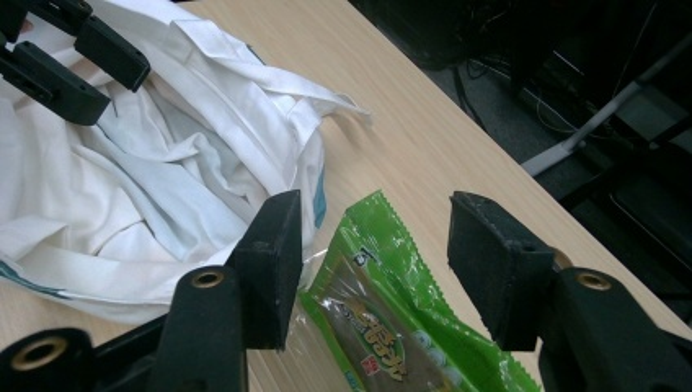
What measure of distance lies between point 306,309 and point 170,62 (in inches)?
9.72

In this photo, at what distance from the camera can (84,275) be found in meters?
0.243

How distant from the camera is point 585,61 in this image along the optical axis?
158.2 cm

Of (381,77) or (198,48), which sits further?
(381,77)

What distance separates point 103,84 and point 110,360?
14.21 inches

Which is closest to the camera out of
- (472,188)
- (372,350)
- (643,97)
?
(372,350)

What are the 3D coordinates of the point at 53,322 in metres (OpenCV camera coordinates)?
(-0.203, 0.087, 0.245)

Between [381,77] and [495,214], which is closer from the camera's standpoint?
[495,214]

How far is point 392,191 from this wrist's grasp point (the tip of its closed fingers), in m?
0.272

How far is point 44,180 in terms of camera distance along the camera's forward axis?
0.910ft

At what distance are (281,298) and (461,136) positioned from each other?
0.429 m

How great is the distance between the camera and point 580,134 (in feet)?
4.633

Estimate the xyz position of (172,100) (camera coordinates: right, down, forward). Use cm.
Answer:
(-17.2, -9.7, 35.2)

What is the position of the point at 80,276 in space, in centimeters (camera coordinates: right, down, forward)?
(-18.2, 5.5, 24.2)

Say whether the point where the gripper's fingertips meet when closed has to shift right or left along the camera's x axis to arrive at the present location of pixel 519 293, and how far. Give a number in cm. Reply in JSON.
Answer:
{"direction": "right", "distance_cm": 2.7}

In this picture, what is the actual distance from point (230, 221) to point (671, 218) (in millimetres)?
974

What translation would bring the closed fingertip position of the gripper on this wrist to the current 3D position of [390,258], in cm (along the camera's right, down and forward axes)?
(1.4, 2.2, 6.2)

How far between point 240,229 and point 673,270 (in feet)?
3.240

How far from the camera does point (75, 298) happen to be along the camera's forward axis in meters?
0.201

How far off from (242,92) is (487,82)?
5.222ft

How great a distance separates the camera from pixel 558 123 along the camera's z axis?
1.569 metres

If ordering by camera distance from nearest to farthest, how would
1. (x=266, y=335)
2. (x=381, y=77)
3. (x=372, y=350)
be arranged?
(x=266, y=335) → (x=372, y=350) → (x=381, y=77)

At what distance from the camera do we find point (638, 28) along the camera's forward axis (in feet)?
4.341

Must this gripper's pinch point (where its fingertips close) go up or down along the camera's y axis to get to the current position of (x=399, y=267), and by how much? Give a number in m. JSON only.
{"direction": "down", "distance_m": 0.026}

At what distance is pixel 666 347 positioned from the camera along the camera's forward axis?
0.170ft

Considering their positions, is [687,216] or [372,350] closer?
[372,350]

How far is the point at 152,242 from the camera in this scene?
269 millimetres
